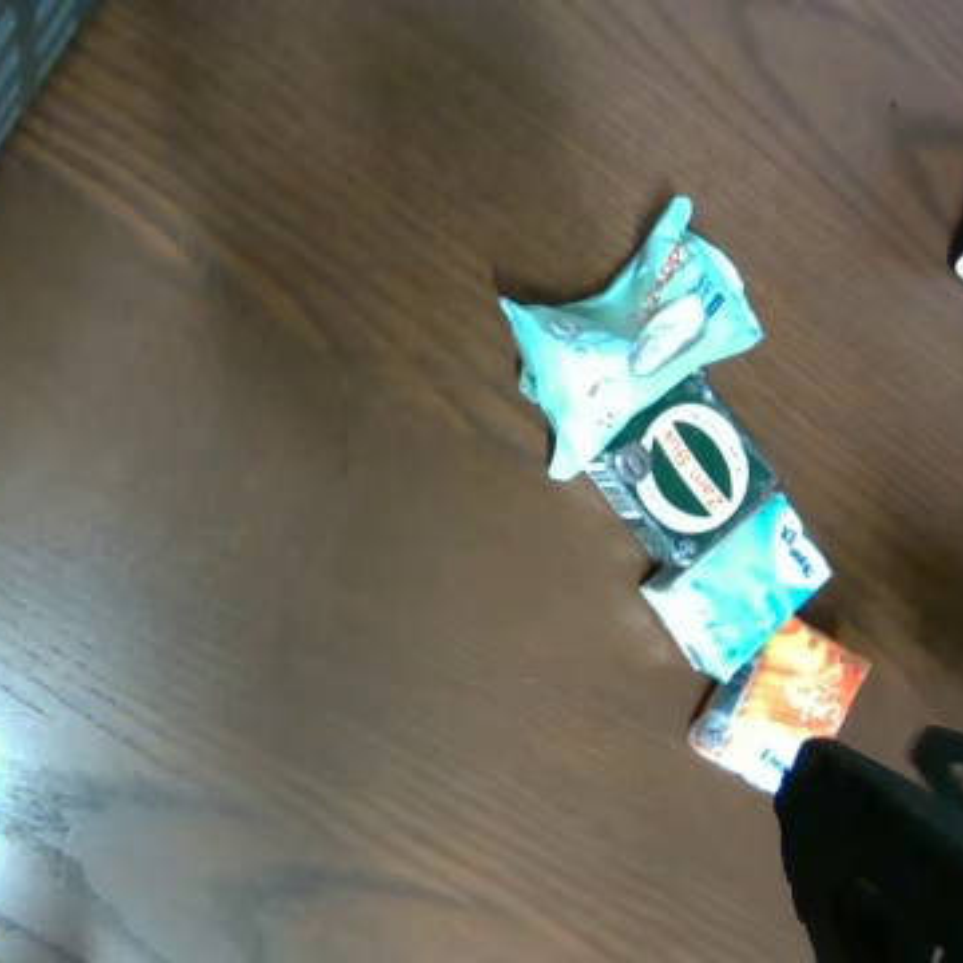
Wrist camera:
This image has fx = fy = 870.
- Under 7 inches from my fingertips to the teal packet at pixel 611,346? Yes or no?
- no
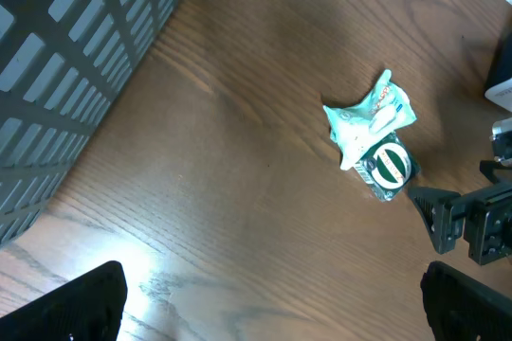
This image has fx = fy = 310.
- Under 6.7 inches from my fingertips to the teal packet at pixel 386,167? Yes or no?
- no
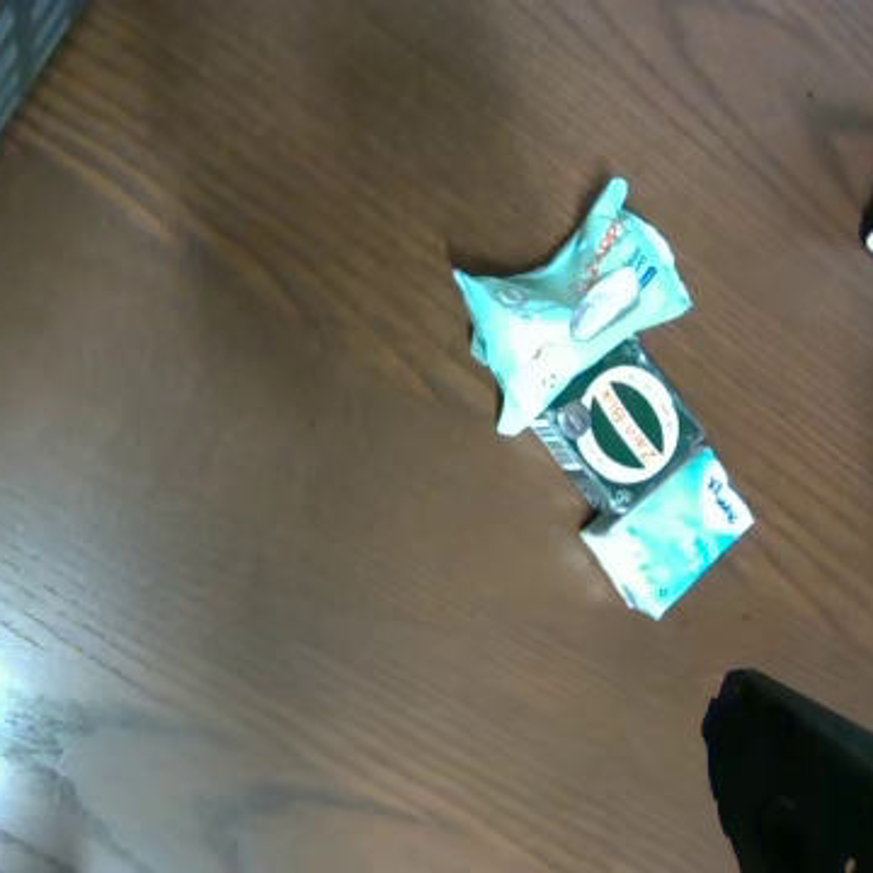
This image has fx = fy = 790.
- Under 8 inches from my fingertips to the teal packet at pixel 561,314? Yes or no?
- no
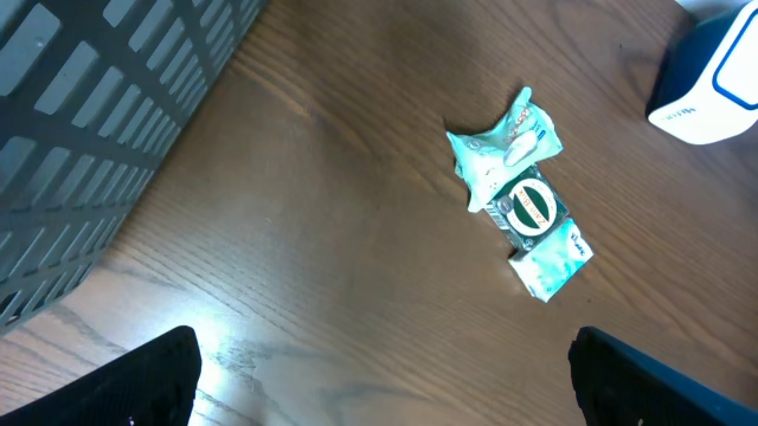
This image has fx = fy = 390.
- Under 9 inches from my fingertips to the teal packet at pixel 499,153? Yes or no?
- no
